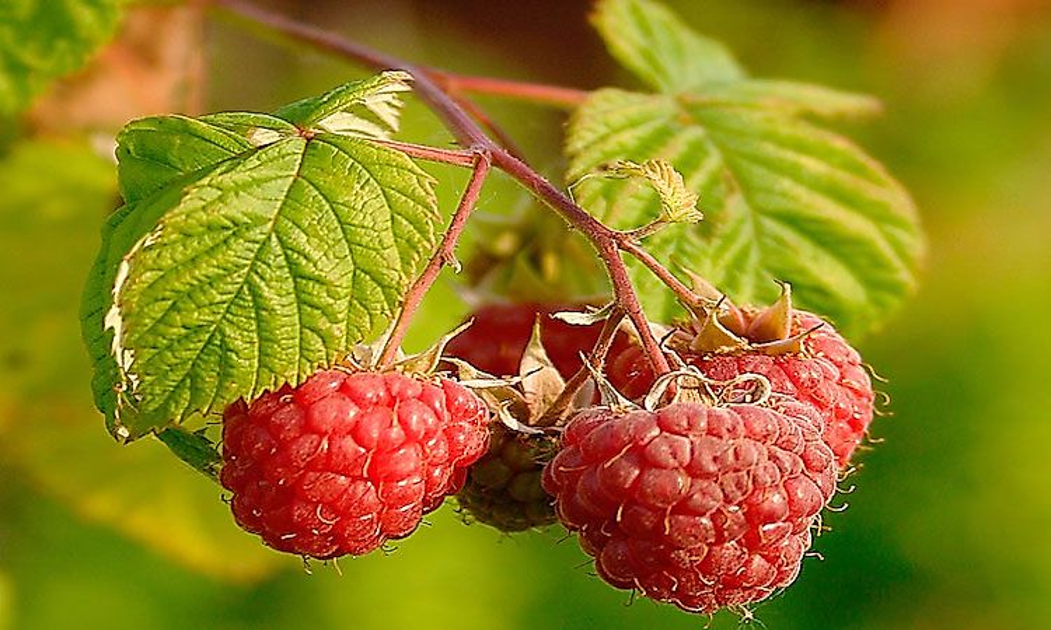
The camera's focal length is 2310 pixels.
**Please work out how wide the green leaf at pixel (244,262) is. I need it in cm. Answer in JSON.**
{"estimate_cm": 2.3}

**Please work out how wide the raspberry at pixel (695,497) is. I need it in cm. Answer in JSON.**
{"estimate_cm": 1.7}

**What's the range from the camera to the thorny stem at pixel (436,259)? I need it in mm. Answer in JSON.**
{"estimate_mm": 147}

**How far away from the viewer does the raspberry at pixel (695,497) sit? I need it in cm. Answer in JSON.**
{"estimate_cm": 14.1}

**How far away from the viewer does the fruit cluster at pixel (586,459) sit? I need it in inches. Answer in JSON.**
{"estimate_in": 5.6}

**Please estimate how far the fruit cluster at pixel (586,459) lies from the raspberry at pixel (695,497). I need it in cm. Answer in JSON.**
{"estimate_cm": 0.7}

